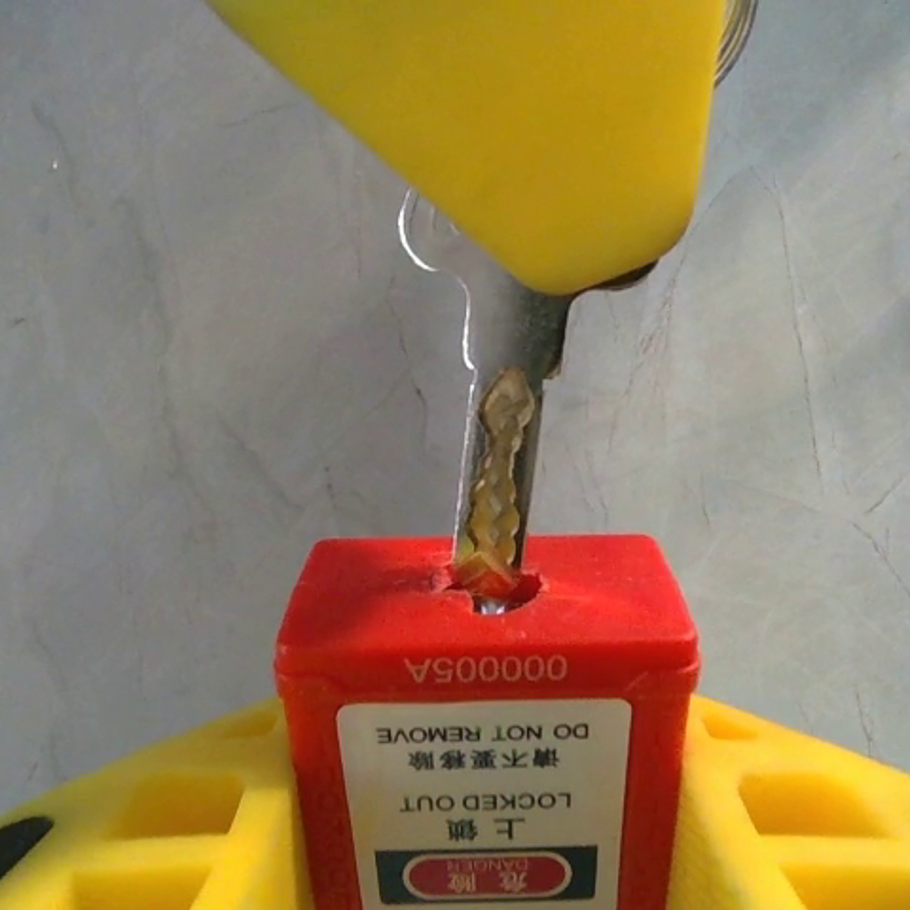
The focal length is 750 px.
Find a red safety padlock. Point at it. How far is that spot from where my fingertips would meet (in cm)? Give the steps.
Where the fingertips would meet: pixel (492, 739), depth ≈ 9.3 cm
Red safety padlock: pixel (486, 757), depth ≈ 6.8 cm
Ahead = object depth - fingertip depth = 6.8 - 9.3 = -2.5 cm
Right of the fingertips ≈ -0.1 cm
Down from the fingertips ≈ -0.8 cm
Distance = sqrt(ahead^2 + right^2 + down^2) = sqrt((-2.5)^2 + (-0.1)^2 + (-0.8)^2) = 2.6 cm
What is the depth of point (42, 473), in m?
0.368
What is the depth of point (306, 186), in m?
0.336
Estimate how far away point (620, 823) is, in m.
0.072
